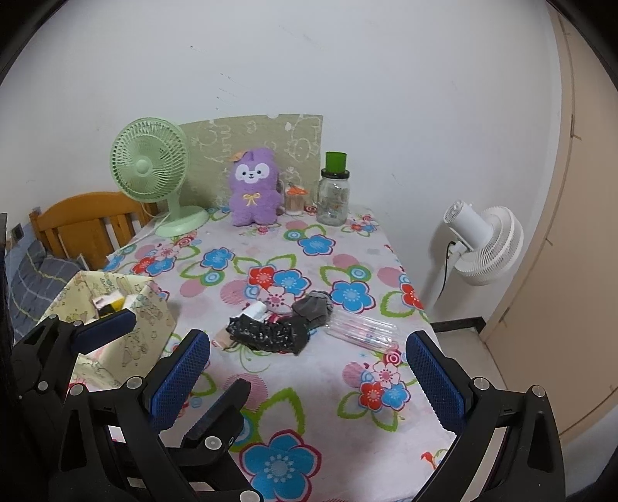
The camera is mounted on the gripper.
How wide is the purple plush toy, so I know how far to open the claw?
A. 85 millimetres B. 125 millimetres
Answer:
B
